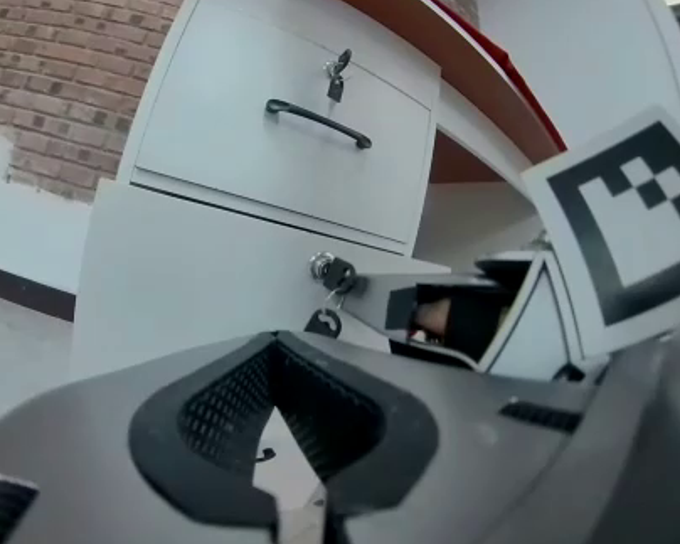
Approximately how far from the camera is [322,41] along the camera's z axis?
0.195m

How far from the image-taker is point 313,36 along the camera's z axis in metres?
0.189

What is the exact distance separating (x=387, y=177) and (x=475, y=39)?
0.746ft

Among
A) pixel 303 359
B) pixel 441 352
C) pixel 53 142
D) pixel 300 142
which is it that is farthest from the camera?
pixel 53 142

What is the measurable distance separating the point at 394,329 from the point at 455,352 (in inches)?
1.13

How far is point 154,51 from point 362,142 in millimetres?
789

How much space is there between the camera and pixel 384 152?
266mm

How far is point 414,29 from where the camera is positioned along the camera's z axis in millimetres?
227

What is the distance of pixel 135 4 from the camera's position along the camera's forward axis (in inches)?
13.14

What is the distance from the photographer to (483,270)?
0.099 meters

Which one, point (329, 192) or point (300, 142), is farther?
point (329, 192)

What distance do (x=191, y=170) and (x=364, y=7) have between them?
27.4 cm

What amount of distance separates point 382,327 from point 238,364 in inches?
2.85

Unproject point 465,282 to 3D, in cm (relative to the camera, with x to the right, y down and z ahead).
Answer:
(5.0, 0.5, 10.4)

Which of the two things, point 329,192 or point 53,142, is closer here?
point 329,192

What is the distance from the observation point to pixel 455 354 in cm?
10.9

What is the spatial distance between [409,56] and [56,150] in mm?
908

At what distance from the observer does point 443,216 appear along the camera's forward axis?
877mm

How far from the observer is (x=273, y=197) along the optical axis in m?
0.212

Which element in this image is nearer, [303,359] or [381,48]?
[303,359]

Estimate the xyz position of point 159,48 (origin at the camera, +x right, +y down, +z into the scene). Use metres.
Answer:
(-0.514, -0.665, 0.438)

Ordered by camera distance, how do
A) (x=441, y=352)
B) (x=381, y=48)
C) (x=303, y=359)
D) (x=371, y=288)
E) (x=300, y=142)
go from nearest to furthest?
(x=303, y=359) → (x=441, y=352) → (x=371, y=288) → (x=300, y=142) → (x=381, y=48)

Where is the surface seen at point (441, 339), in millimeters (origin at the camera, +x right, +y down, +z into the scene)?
(45, 30, 115)
